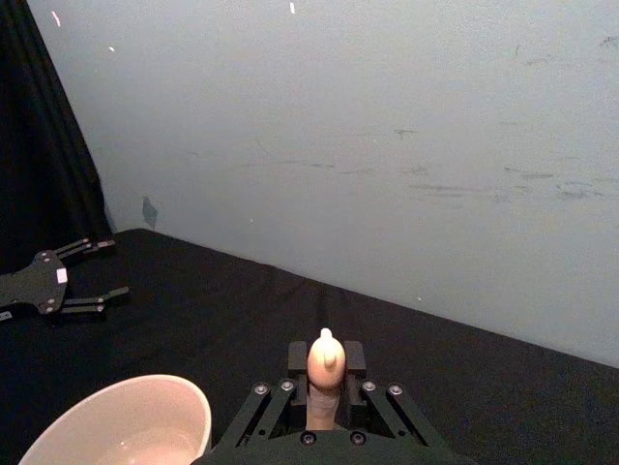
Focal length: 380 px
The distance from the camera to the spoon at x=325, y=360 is 144 mm.
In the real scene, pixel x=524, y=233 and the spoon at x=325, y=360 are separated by 305 mm, point to point.
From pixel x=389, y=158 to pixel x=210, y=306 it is 318 mm.
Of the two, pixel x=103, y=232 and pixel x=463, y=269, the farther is pixel x=103, y=232.
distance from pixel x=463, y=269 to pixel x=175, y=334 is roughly 362 mm
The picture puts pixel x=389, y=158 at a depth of 426 mm.
